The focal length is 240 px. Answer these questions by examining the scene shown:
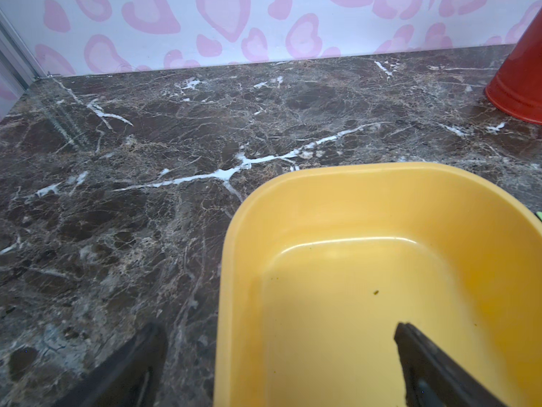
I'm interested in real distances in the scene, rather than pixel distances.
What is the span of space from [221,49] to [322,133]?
0.218 meters

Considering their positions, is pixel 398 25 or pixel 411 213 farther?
pixel 398 25

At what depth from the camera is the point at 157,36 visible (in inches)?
13.51

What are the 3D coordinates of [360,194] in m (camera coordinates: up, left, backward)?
(0.006, -0.063, -0.168)

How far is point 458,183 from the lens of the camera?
15.5 cm

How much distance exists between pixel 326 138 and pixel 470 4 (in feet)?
1.077

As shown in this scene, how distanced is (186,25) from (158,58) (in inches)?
2.48

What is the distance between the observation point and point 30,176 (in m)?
0.237

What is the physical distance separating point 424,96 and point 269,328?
0.312 metres

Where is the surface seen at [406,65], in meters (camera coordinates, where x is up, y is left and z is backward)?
(0.185, -0.194, -0.338)

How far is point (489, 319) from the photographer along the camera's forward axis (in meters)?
0.154

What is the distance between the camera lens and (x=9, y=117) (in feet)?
0.954

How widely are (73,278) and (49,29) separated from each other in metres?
0.340

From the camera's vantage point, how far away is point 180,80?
0.327 meters

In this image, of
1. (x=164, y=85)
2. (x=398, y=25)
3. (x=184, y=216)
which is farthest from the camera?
(x=398, y=25)

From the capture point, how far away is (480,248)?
15.7cm

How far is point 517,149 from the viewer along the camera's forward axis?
0.794ft

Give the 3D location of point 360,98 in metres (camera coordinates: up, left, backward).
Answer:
(0.123, -0.111, -0.297)

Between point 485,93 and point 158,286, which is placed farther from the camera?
point 485,93

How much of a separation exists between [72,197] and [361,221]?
0.818ft

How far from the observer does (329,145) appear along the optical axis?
0.828ft

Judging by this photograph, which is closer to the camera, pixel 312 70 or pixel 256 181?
pixel 256 181

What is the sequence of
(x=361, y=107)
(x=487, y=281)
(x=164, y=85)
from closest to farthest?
(x=487, y=281), (x=361, y=107), (x=164, y=85)
